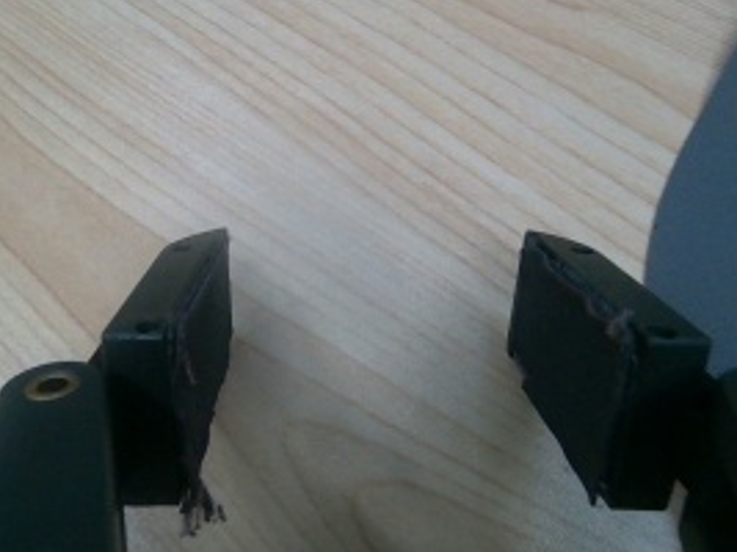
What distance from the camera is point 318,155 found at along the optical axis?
0.430 ft

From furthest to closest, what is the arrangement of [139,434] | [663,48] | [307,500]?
[663,48], [307,500], [139,434]

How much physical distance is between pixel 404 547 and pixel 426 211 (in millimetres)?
64

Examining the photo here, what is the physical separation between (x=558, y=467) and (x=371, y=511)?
0.033 m

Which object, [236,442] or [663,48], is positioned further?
[663,48]

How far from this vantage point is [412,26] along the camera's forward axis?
15.2 cm

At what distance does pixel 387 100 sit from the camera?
0.140 meters

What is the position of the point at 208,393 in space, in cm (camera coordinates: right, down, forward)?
(-2.2, 1.6, 7.9)

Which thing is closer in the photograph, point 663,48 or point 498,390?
point 498,390

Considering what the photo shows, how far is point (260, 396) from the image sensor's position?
10.6 centimetres

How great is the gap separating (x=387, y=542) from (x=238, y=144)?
3.35 inches

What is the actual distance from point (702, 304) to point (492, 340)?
0.133ft

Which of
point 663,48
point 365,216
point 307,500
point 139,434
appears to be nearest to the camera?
point 139,434

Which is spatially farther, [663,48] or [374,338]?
[663,48]

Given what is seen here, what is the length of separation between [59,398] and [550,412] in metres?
0.067

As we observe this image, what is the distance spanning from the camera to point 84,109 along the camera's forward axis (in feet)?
0.434

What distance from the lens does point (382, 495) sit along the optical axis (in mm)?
100

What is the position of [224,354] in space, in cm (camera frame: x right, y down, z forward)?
(-2.5, 1.4, 10.4)

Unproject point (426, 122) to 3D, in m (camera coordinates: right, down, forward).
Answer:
(0.013, -0.035, 0.138)

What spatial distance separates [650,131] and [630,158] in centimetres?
1.0

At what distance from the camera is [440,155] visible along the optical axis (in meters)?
0.133

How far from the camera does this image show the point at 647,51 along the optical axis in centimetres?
15.3

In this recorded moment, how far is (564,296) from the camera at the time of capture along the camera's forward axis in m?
0.083
